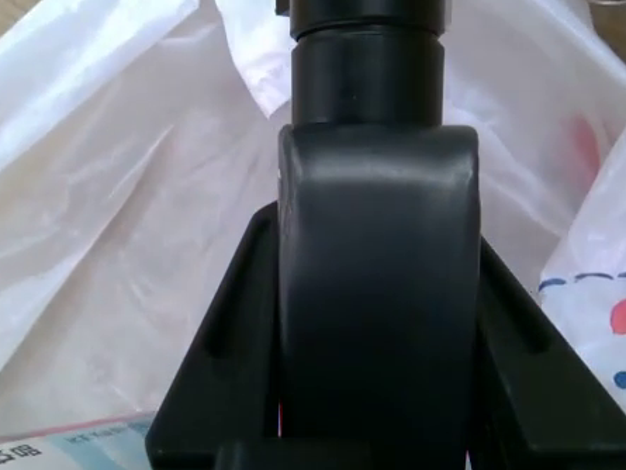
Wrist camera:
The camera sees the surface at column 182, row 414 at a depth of 68 mm.
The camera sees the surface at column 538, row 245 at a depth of 192 mm.
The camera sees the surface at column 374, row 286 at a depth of 81 mm.
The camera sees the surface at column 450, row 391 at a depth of 81 mm.
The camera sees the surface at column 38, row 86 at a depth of 196 mm.
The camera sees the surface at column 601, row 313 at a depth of 122 mm.
